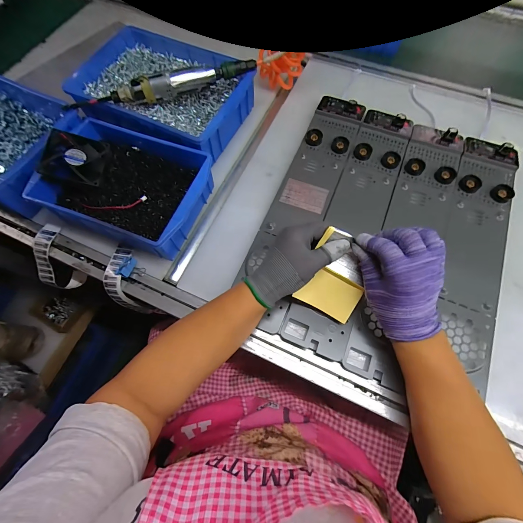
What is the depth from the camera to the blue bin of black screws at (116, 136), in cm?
44.8
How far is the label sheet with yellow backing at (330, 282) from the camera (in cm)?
36.2
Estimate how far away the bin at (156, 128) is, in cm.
50.2
